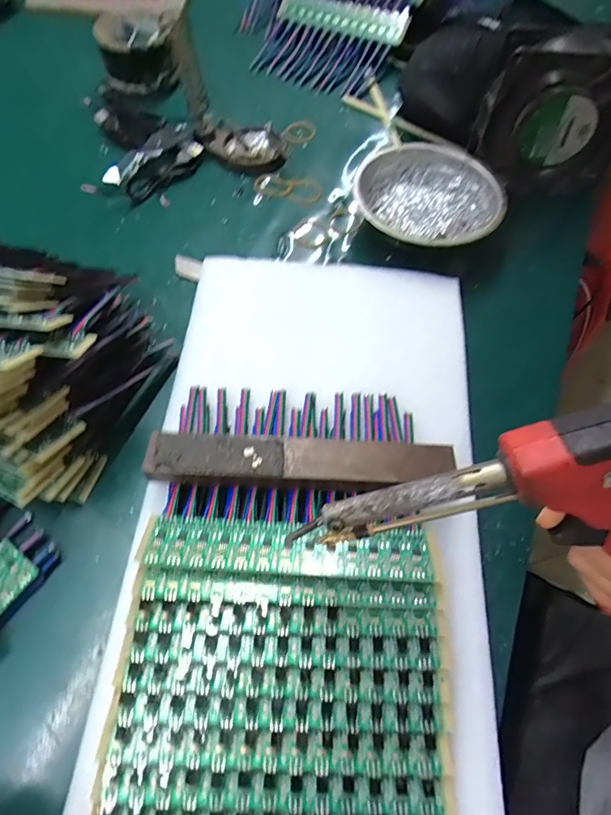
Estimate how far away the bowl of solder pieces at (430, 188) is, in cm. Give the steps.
Opposite edges: (353, 184), (507, 206)
True span ≈ 14.0 cm
Apparent span = √((507 - 353)² + (206 - 184)²) = 156 px
Focal length ≈ 460 px
Depth = focal length × true span / apparent span = 460 × 14.0 / 156 = 41.3 cm
